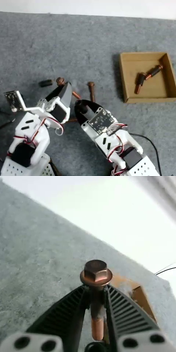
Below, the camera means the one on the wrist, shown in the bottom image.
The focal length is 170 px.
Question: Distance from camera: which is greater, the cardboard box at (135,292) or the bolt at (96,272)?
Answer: The cardboard box.

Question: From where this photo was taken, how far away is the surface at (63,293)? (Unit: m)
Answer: 0.307 m.

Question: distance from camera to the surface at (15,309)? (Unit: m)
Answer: 0.234 m.

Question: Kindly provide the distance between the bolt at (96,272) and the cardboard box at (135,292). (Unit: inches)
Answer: 14.5 in.

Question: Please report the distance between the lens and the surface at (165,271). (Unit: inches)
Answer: 29.2 in.

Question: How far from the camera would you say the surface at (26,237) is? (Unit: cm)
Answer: 33.5 cm.

